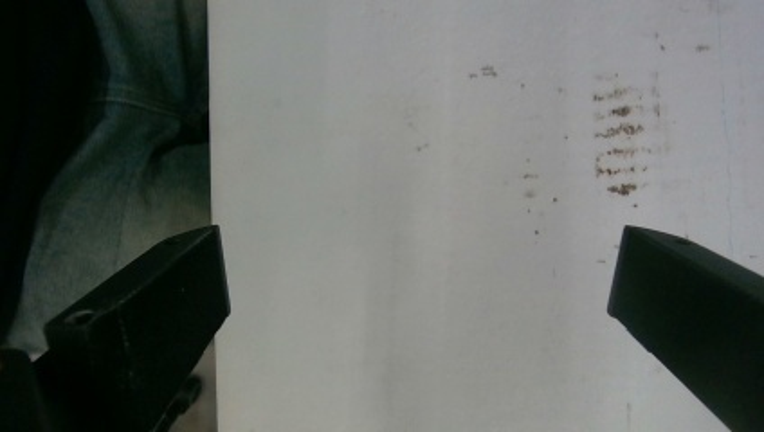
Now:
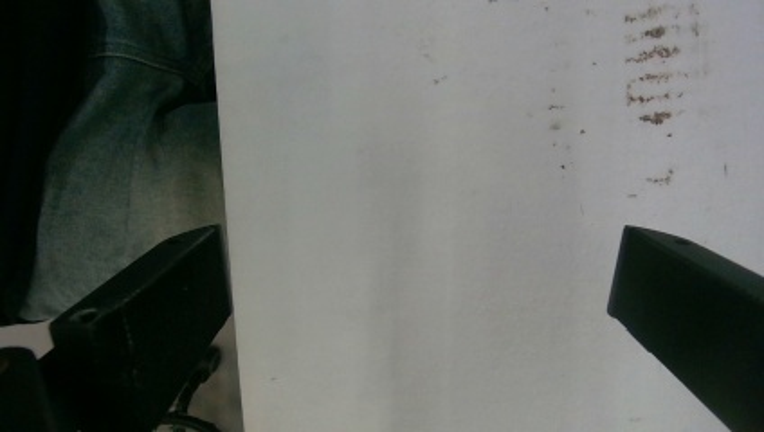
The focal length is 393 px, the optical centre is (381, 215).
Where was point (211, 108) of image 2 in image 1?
[206, 151]
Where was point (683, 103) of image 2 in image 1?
[647, 176]
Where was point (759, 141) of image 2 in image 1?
[716, 214]
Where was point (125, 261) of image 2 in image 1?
hidden
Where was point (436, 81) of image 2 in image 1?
[419, 148]
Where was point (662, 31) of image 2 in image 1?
[627, 110]
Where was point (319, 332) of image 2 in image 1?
[299, 384]
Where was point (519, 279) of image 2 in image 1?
[494, 338]
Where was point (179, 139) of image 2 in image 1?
[172, 181]
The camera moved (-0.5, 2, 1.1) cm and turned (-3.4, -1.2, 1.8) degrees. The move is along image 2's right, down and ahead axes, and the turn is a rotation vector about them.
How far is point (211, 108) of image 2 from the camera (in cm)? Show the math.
Match in image 1: (206, 151)
Lens distortion: small
Corrected for the turn = (206, 151) rotated by (3.4, 1.2, -1.8) degrees = (212, 133)
Shift in y = 133 - 108 = 25 px
Pixels from centre = 133 - 215 = -82 px
Depth = (focal length * move down - pixels from centre * move ahead) / shift = (393 * 2 - (-82) * 1.1) / 25 = (786 - (-90.2)) / 25 = 876.2 / 25 = 35.0 cm
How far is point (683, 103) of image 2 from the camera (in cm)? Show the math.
Match in image 1: (647, 176)
Lens distortion: small
Corrected for the turn = (647, 176) rotated by (3.4, 1.2, -1.8) degrees = (660, 143)
Shift in y = 143 - 103 = 40 px
Pixels from centre = 143 - 215 = -72 px
Depth = (focal length * move down - pixels from centre * move ahead) / shift = (393 * 2 - (-72) * 1.1) / 40 = (786 - (-79.2)) / 40 = 865.2 / 40 = 21.6 cm
